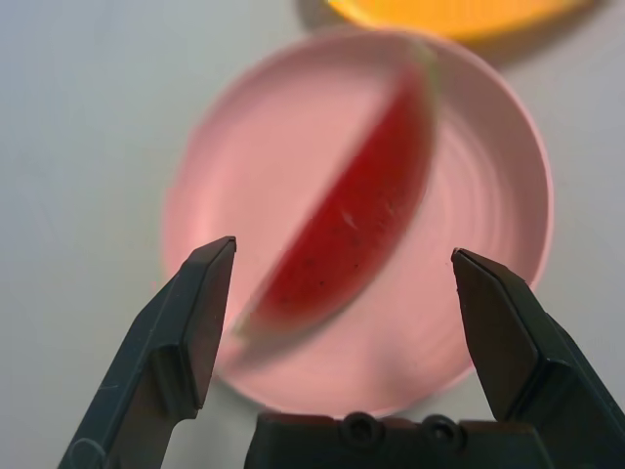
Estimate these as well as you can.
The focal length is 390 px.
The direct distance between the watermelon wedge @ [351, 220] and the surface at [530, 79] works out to 4.3 in.
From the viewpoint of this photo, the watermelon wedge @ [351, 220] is 7.9 in away.
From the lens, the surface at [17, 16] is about 16.6 in away.
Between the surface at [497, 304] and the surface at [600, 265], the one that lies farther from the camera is the surface at [600, 265].
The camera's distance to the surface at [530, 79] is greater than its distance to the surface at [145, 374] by 4.3 in.
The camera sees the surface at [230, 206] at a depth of 9.4 in.
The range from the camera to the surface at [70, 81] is 13.6 in.
